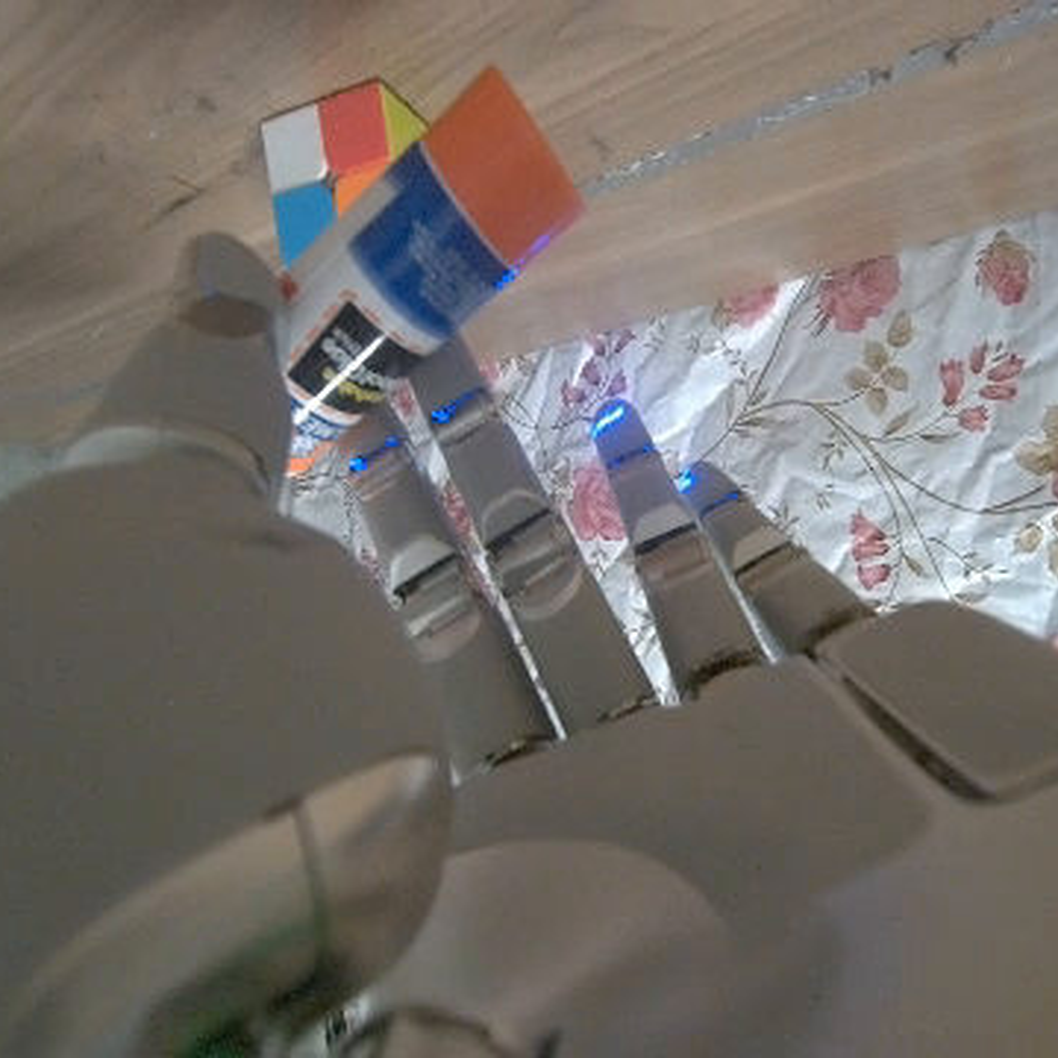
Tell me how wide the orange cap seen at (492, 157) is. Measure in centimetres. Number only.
1.6

